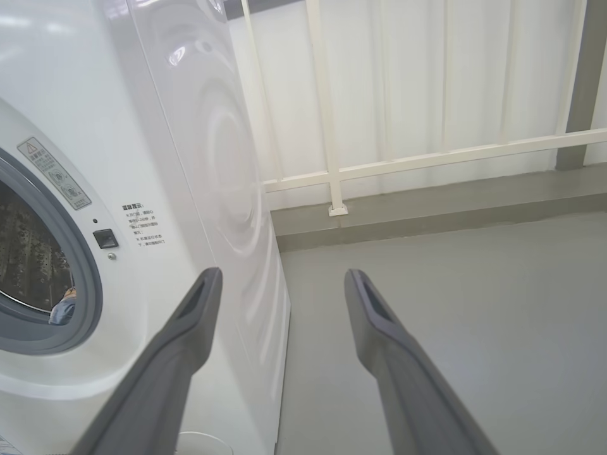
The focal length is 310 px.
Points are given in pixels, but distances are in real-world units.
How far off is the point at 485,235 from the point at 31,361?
1241mm

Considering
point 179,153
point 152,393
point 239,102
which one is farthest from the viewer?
point 239,102

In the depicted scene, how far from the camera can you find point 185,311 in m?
0.085

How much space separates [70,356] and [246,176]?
15.97 inches

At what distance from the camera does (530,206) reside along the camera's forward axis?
3.677ft

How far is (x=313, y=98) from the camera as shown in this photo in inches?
47.88

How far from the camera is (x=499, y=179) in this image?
1.352m

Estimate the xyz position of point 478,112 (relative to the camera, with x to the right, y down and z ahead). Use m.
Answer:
(0.639, -0.419, 1.231)

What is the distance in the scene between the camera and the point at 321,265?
3.540 feet

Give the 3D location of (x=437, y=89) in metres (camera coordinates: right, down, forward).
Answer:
(0.476, -0.495, 1.202)

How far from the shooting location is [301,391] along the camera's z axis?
634 mm

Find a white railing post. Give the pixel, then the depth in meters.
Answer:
(337, 190), 1.247 meters

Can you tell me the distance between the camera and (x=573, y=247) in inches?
37.84

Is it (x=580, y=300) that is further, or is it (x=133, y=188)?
(x=580, y=300)

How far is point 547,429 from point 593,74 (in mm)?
1255

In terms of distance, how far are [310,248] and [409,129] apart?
1.943 ft

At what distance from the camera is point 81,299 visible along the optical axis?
0.356 metres

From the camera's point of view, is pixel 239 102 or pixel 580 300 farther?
pixel 580 300
